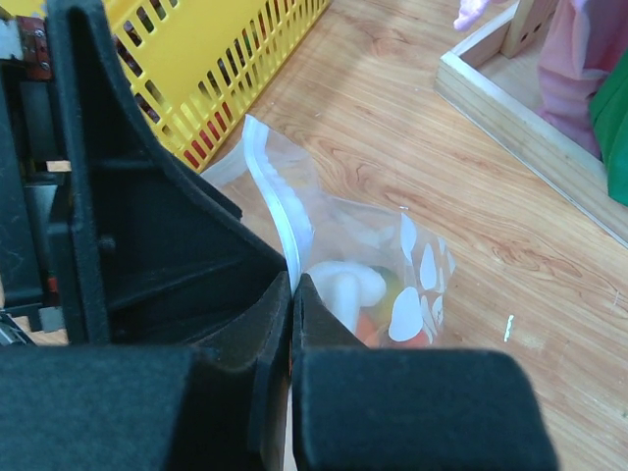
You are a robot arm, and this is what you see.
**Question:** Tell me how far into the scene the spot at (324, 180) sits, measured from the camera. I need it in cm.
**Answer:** 44.5

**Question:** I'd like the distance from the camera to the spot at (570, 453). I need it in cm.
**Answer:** 31.3

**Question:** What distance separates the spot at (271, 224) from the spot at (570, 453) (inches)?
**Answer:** 13.6

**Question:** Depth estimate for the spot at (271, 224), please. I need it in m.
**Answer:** 0.432

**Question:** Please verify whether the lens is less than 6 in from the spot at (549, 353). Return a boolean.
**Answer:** False

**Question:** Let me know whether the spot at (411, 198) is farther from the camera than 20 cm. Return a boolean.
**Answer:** True

